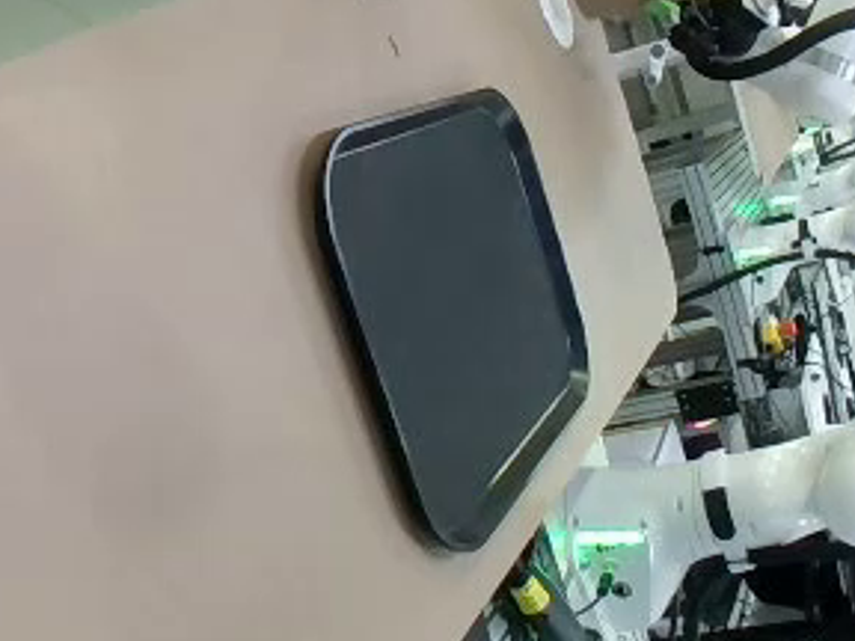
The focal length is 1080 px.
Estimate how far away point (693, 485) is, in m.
1.14
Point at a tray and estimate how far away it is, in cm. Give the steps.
Location: (458, 310)
Edges: (400, 117), (517, 500)
Span in the image = sqrt((517 - 400)^2 + (500 - 117)^2) = 400 px
True span: about 26.4 cm
Depth = focal length * true span / span in the image = 1080 * 26.4 / 400 = 71.3 cm
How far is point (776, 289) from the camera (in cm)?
277.4
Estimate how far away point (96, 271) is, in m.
0.42
